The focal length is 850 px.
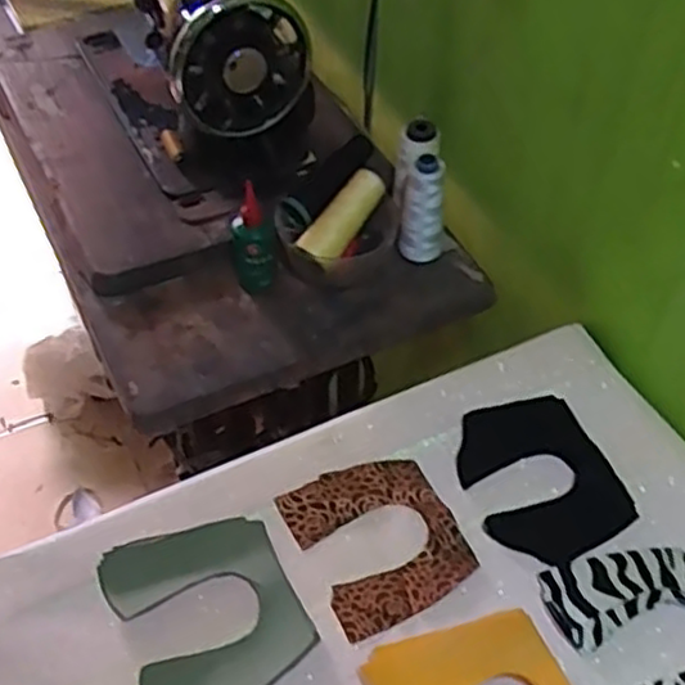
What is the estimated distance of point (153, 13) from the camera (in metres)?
1.079

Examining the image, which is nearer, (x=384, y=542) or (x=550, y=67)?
(x=384, y=542)

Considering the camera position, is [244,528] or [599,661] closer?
[599,661]

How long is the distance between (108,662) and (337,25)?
0.848 m

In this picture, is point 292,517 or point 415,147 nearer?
point 292,517

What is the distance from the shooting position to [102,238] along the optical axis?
2.889ft

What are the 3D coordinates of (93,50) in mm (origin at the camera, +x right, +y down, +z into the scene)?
(-328, -377, 1158)

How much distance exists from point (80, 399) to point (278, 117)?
0.984 meters

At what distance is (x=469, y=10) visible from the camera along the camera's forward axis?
34.78 inches

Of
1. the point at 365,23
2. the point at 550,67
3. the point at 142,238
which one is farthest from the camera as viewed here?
the point at 365,23

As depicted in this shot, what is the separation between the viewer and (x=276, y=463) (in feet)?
2.364

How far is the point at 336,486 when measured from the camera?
2.309 feet

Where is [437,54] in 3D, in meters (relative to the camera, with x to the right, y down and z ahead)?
(0.104, -0.313, 0.976)

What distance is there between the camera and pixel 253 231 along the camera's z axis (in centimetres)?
83.7

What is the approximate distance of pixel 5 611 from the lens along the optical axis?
25.02 inches

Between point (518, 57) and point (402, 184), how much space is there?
0.163 meters

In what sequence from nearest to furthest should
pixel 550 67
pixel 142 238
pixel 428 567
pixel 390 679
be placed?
pixel 390 679
pixel 428 567
pixel 550 67
pixel 142 238

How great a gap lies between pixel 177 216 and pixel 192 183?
0.175ft

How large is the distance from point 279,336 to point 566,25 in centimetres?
37.9

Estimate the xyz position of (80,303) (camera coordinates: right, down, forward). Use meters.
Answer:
(-0.266, -0.036, 0.867)

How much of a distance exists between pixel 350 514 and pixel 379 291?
0.868 feet

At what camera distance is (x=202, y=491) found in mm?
693

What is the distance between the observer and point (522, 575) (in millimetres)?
651
